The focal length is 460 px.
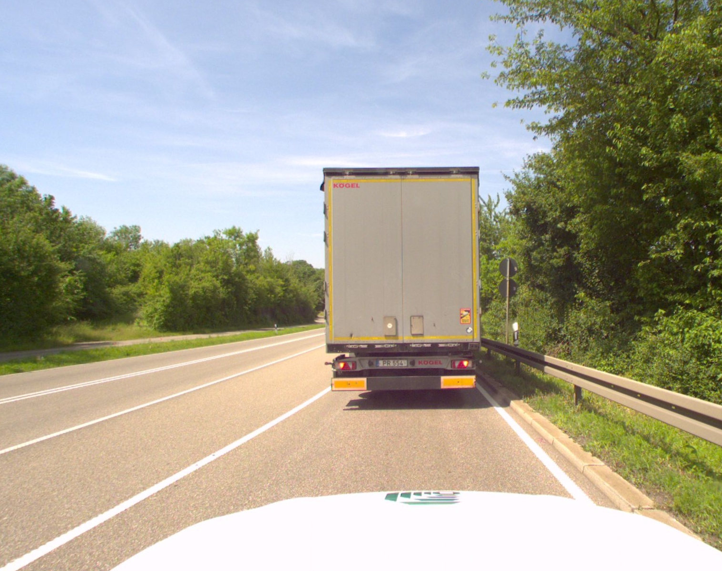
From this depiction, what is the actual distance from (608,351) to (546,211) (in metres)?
4.58

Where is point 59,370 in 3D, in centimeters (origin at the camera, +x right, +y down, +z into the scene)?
(-953, 277, 1596)

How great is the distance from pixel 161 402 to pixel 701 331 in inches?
376

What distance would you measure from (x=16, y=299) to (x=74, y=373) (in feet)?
54.0

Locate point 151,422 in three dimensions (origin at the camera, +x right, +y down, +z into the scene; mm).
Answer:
(-3096, 2050, 7247)

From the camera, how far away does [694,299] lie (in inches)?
308

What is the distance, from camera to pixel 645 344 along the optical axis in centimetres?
894

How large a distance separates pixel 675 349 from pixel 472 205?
439 cm

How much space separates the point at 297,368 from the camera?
1420 centimetres

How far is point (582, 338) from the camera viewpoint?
12.7 meters

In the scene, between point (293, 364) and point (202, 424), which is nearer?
point (202, 424)

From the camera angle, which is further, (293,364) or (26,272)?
(26,272)

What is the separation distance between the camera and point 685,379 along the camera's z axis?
710cm

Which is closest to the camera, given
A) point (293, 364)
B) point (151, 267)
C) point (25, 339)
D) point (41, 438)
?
point (41, 438)

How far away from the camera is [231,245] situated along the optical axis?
57.2 meters

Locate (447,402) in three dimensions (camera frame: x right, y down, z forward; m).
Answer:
(1.54, 2.01, 7.81)

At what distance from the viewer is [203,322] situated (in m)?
50.6

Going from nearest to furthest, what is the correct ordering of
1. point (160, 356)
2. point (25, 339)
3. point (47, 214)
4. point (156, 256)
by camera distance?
1. point (160, 356)
2. point (25, 339)
3. point (47, 214)
4. point (156, 256)

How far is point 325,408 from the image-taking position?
7.75 m

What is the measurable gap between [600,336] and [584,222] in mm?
3212

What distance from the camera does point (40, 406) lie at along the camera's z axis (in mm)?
9302

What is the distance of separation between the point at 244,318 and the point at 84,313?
1836 centimetres

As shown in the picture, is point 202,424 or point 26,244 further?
point 26,244
